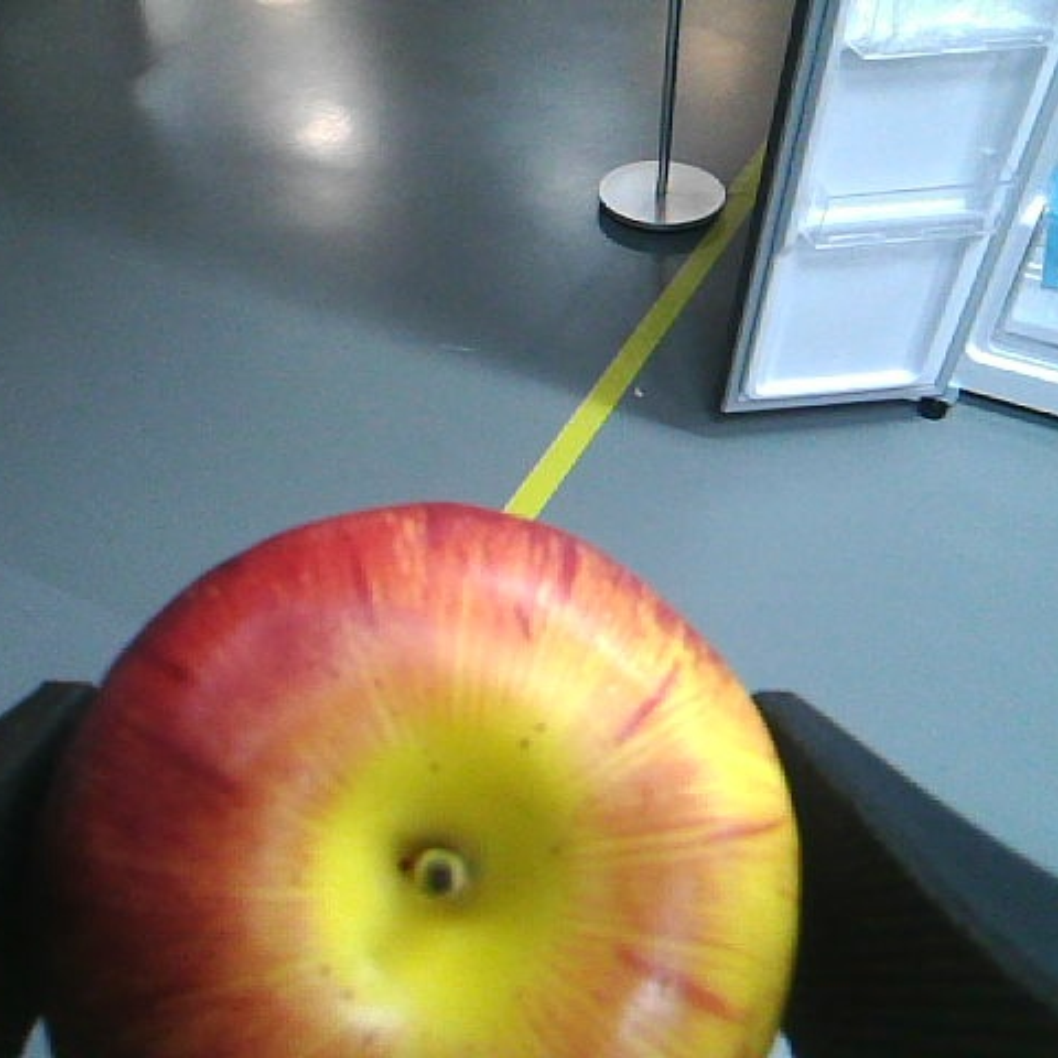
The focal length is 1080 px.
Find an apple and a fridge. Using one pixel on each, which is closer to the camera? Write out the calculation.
Apple: at (419, 792), depth ≈ 9.5 cm
Fridge: at (940, 258), depth ≈ 162.7 cm
Comparison: 9.5 < 162.7
Closer to the camera: apple
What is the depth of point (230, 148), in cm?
268.7
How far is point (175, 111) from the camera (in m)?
2.839
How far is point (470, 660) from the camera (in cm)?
9.7
